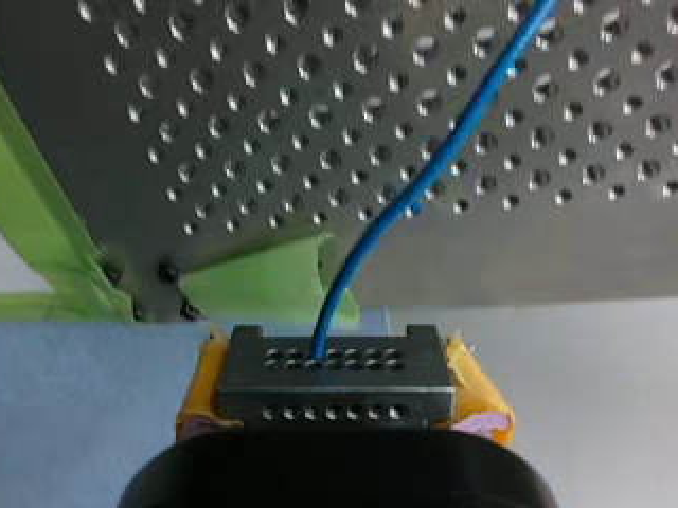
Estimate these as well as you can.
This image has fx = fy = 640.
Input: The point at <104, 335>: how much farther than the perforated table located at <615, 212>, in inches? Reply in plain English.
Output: The difference in camera distance, the point at <104, 335> minus the perforated table located at <615, 212>, is 4 inches.
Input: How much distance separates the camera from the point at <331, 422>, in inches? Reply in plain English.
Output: From the lens, the point at <331, 422> is about 4 inches away.
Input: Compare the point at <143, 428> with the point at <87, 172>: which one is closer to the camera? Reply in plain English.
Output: Out of the point at <143, 428> and the point at <87, 172>, closest to the camera is the point at <87, 172>.
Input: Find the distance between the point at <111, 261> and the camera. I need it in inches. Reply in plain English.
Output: Measured from the camera, the point at <111, 261> is 12 inches away.
